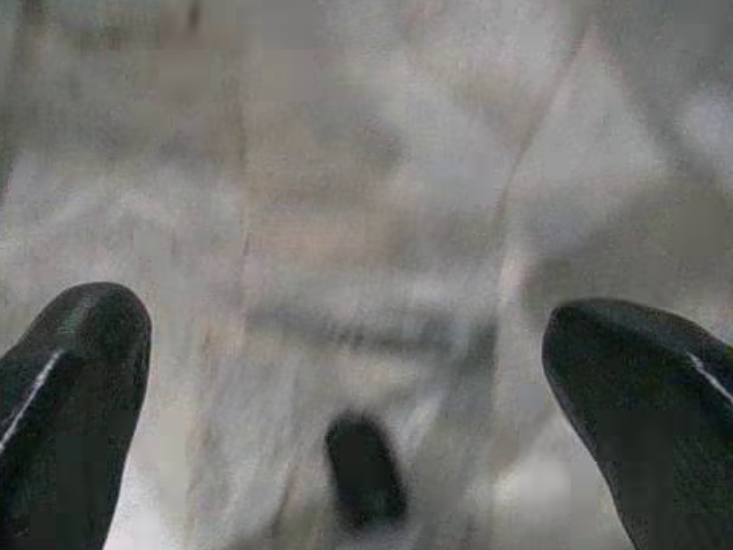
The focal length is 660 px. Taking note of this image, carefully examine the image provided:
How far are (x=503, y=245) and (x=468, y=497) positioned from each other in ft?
0.86

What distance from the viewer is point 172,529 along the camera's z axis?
654 mm

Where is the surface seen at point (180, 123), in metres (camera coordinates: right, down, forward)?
(-0.204, -0.166, 0.699)

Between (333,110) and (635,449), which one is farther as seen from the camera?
(333,110)

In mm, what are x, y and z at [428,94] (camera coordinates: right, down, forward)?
(65, -195, 710)

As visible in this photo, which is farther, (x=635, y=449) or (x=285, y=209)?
(x=285, y=209)

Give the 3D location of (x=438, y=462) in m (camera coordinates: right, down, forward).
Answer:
(0.071, 0.191, 0.666)

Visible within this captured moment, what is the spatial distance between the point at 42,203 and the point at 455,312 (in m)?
0.46

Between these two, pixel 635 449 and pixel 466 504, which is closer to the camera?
pixel 635 449

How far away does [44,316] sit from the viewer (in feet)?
0.27

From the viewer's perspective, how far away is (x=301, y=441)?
2.180 feet

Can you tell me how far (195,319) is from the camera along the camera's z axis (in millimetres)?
675

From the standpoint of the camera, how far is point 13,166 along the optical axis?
68.9 centimetres

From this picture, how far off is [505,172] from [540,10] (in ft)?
0.61

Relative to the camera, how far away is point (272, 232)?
68.6 cm

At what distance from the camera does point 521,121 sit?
0.71m

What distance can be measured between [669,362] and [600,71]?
2.344 feet

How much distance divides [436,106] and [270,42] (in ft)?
0.65

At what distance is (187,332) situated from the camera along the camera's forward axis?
2.209ft

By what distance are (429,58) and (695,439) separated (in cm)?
69.2

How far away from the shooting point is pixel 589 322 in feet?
0.31
